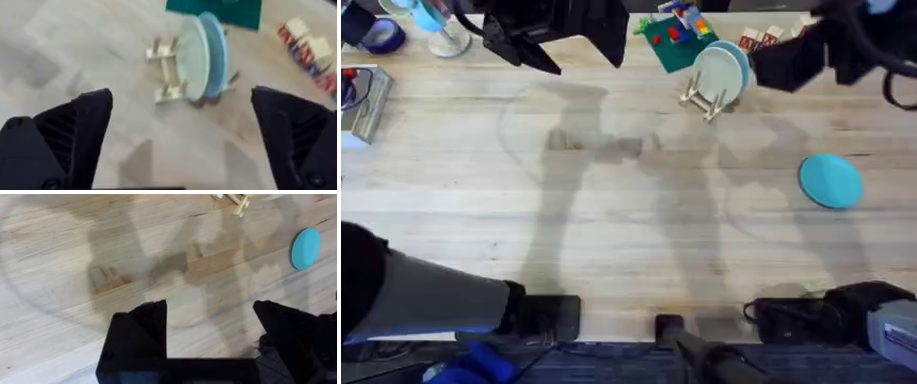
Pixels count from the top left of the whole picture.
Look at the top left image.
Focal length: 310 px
The distance from the light-blue plate at column 217, row 53 to the pale cream plate at column 195, row 59 is 3.5 cm.
The pale cream plate at column 195, row 59 lies at roughly 39.4 cm from the camera.
Looking through the camera, the light-blue plate at column 217, row 53 is about 37.1 cm away.
Relative to the camera, the spot at column 246, row 137 sits at a depth of 45.6 cm.
Relative to the camera, the spot at column 253, row 34 sits at a depth of 50.2 cm.
The spot at column 243, row 36 is at a depth of 50.0 cm.
The camera is separated from the spot at column 250, row 0 by 51.5 cm.
Going straight from the spot at column 107, row 14 to the spot at column 243, row 36 covers 22.5 cm.
